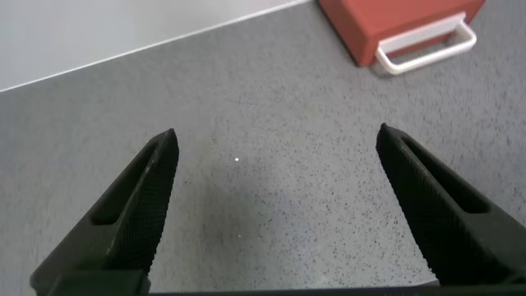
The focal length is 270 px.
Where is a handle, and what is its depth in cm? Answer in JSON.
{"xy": [430, 31], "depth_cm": 43.1}
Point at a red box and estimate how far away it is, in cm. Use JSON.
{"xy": [367, 20], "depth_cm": 42.0}
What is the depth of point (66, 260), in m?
0.06
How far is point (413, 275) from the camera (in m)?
0.33
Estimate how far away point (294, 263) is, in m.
0.36
